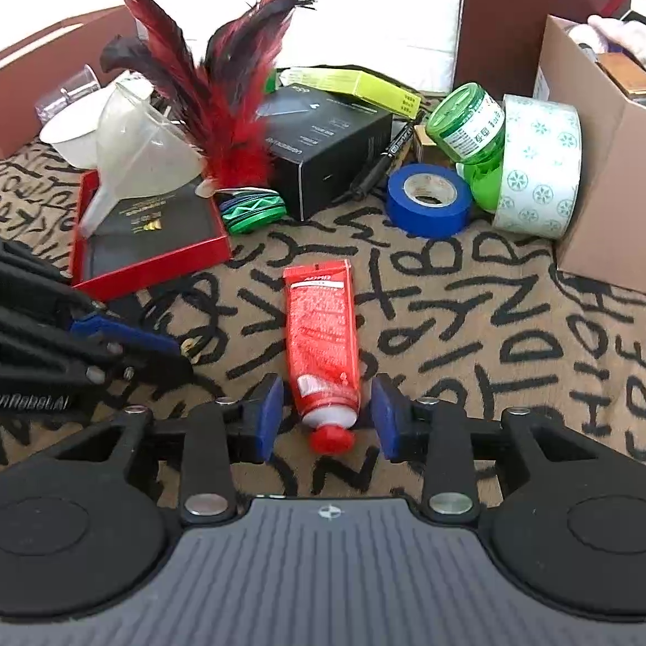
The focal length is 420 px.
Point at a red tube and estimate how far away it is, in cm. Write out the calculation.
Location: (323, 334)
Opposite edges: (286, 362), (359, 355)
Size in the image = sqrt((359 - 286)**2 + (362 - 355)**2) = 73 px
True size ~ 3.1 cm
Distance from the camera = focal length * true size / size in the image = 420 * 3.1 / 73 = 17.8 cm
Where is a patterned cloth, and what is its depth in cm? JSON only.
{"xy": [512, 357], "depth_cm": 19.4}
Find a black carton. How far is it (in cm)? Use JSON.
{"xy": [329, 151], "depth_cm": 24.8}
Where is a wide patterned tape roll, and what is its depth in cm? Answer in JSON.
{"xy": [540, 168], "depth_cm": 20.2}
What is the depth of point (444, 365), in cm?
19.3
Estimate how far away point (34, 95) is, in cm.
36.6
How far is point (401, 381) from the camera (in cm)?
18.8
